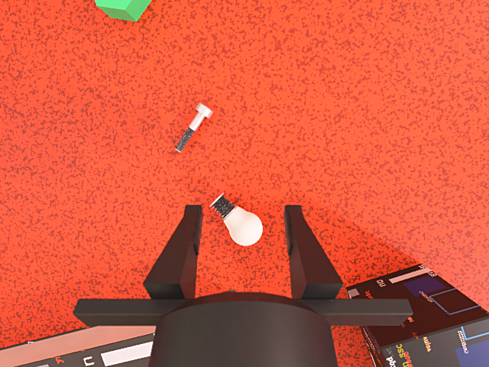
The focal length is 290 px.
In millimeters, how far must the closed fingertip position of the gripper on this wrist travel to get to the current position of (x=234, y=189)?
64

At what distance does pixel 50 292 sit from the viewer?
226mm

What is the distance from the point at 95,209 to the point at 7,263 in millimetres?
88

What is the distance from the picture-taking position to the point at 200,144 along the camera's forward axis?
204mm

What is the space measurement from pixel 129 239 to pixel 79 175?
2.36 inches

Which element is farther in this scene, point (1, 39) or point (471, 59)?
point (1, 39)

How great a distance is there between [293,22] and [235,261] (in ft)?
0.561

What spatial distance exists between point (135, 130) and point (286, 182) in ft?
0.376

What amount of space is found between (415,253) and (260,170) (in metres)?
0.124

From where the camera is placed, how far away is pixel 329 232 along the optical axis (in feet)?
0.670

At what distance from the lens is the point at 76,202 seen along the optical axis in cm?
21.6

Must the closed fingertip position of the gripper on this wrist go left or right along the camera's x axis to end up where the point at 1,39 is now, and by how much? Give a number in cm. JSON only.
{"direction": "left", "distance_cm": 17.4}

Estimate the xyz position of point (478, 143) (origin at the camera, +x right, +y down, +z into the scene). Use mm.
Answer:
(155, -27, 190)

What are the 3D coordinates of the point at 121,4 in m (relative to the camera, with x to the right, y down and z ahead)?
(-0.077, -0.113, 0.179)

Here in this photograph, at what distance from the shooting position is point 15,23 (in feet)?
0.666

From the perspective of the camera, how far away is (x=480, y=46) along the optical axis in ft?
0.600

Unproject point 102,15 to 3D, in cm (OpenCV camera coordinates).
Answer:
(-9.8, -11.6, 19.8)

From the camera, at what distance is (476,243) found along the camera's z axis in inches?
7.78

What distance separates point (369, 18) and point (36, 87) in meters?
0.236

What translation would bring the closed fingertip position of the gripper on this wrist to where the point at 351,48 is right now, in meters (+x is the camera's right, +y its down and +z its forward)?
(0.071, -0.103, 0.046)

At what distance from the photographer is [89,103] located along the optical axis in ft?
0.676

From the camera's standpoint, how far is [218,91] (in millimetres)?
198
